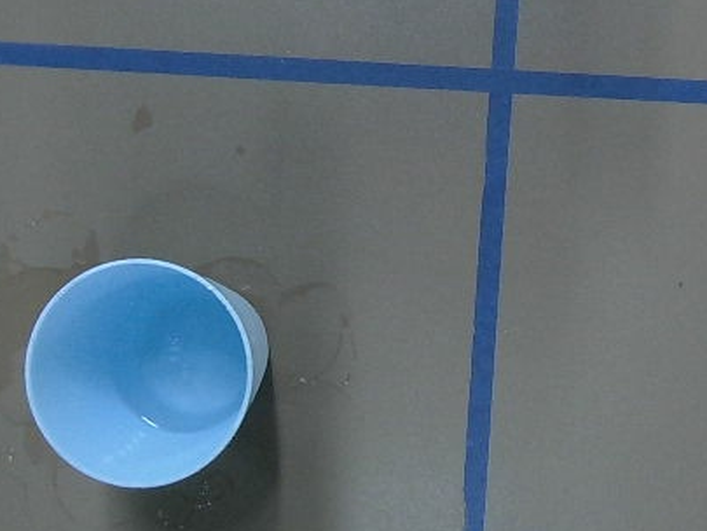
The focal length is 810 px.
For this image, determine the depth of the spot at x=397, y=355.
(a) 16.2 centimeters
(b) 35.2 centimeters

(b)

Quick one: depth of the light blue cup near x=142, y=374?
(a) 35.2 centimeters
(b) 21.9 centimeters

(a)

Could you estimate how far the spot at x=180, y=27 is from the camera?
(a) 67.3 centimeters
(b) 35.9 centimeters
(c) 126.2 centimeters
(d) 19.2 centimeters

(b)

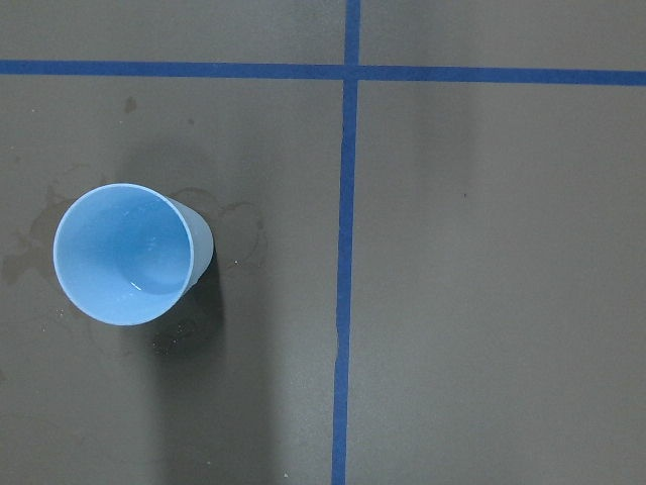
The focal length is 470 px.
For this image, determine the depth of the pale blue cup near x=127, y=254.
(a) 11.5 centimeters
(b) 19.2 centimeters
(c) 32.2 centimeters

(c)

Quick one: depth of the spot at x=120, y=292?
(a) 20.6 centimeters
(b) 29.7 centimeters
(c) 42.9 centimeters

(b)

Could you estimate how far the spot at x=171, y=312 is from the camera?
(a) 34.1 centimeters
(b) 19.2 centimeters

(a)

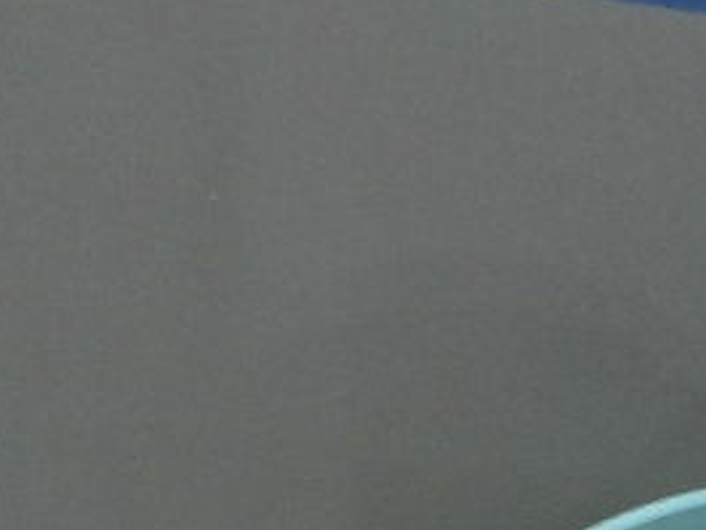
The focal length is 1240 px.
For this image, determine the depth of the spot at x=392, y=222.
(a) 9.8 centimeters
(b) 5.1 centimeters
(c) 19.1 centimeters

(c)

Quick one: depth of the spot at x=672, y=225?
(a) 19.6 centimeters
(b) 38.7 centimeters

(a)

Could you estimate how far the spot at x=94, y=283 is from the camera?
(a) 29.1 centimeters
(b) 18.5 centimeters

(b)

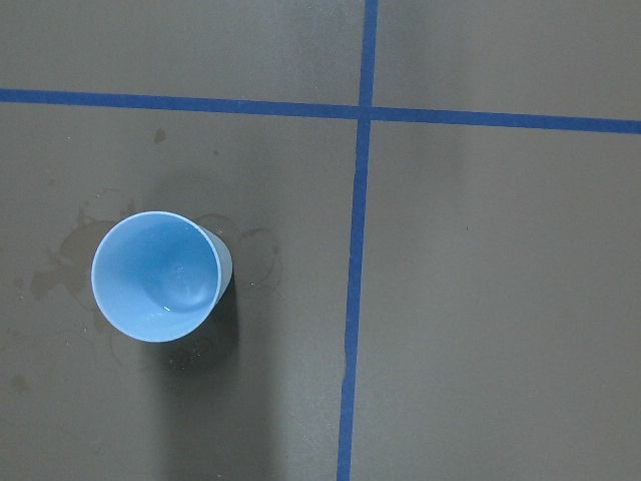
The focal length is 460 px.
For this image, determine the depth of the light blue cup near x=155, y=276.
(a) 34.5 centimeters
(b) 71.2 centimeters

(a)

Quick one: depth of the spot at x=432, y=70?
(a) 16.3 centimeters
(b) 35.1 centimeters

(b)

Could you estimate how far the spot at x=68, y=81 is from the camera?
(a) 35.5 centimeters
(b) 77.5 centimeters
(c) 16.3 centimeters

(a)

